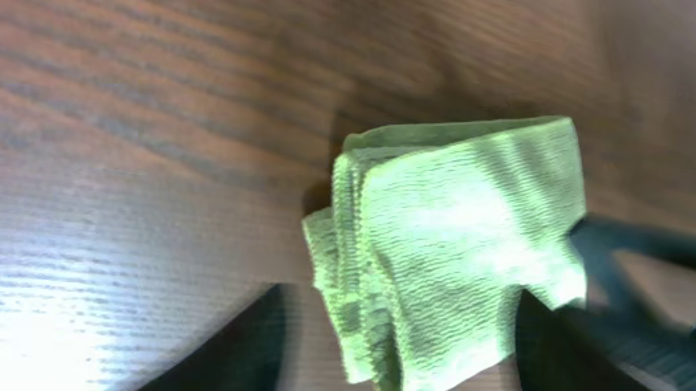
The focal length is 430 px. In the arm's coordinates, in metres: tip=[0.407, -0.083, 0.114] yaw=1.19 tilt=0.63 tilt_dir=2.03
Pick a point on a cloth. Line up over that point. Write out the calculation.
Cloth: at (440, 231)
Spot straight below the gripper: (282, 223)
Gap right in the image ~ 0.063 m
Gap up in the image ~ -0.002 m
Image right, in the arm's axes = (cos(yaw), sin(yaw)) = (cos(1.19), sin(1.19)) = (0.372, 0.928)
Image up, in the arm's axes = (-sin(yaw), cos(yaw)) = (-0.928, 0.372)
Move = gap right * image right + gap up * image up = 0.063 * (0.372, 0.928) + (-0.002) * (-0.928, 0.372) = (0.025, 0.058) m
New position = tip + move = (0.407, -0.083) + (0.025, 0.058) = (0.432, -0.025) m
Distance to move = sqrt(0.025**2 + 0.058**2) = 0.063 m
Lined up before moving (within 0.02 m)? 0.063 >= 0.02, so no
